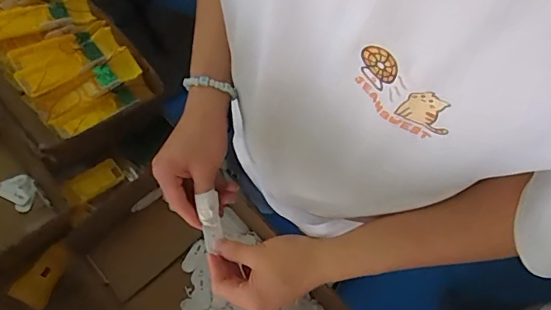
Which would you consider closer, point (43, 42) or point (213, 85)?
point (213, 85)

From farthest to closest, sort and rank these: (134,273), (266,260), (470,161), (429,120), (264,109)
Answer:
(134,273) > (266,260) > (264,109) > (470,161) > (429,120)

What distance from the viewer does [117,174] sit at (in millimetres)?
741

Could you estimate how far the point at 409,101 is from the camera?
0.862 feet

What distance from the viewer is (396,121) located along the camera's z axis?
28.5 centimetres

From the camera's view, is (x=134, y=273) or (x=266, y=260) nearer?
(x=266, y=260)

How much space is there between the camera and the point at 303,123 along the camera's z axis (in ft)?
1.173

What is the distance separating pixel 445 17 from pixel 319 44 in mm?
92

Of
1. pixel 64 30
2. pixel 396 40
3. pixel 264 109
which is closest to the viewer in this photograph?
pixel 396 40

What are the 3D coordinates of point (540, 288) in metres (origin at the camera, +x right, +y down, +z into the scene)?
(0.575, 0.291, 1.020)

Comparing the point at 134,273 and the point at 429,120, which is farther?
the point at 134,273

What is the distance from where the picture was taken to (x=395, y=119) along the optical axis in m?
0.283

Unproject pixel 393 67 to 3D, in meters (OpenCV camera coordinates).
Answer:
(0.065, -0.049, 0.260)

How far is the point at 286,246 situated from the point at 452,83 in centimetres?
25.7

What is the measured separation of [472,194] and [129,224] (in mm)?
480

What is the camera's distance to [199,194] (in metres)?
0.484

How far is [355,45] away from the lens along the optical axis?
268mm

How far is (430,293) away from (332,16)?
3.748 ft

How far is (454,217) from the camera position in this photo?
1.403 ft

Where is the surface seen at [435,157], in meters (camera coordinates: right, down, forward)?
(0.105, 0.002, 0.308)

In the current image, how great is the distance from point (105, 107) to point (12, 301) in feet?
0.997

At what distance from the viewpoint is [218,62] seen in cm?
47.4

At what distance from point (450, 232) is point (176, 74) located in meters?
1.480
